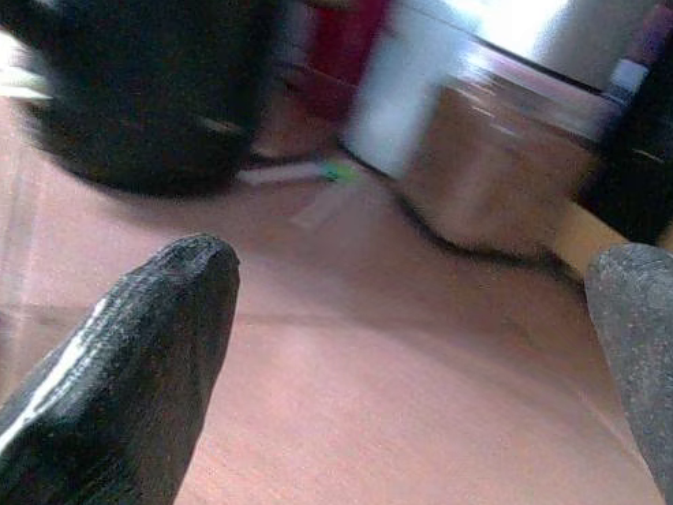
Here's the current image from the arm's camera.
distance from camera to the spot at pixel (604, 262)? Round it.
It's roughly 0.09m from the lens.
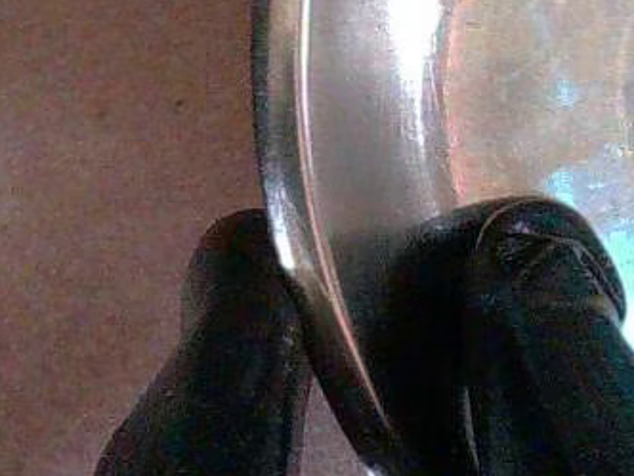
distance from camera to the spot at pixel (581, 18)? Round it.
It's roughly 0.11m from the lens.
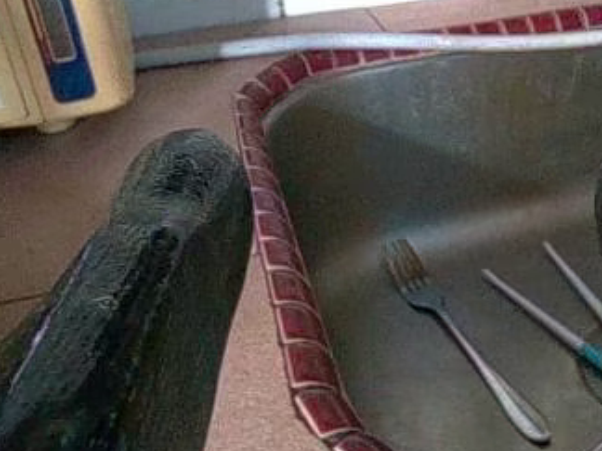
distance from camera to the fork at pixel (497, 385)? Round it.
It's roughly 0.42m from the lens.
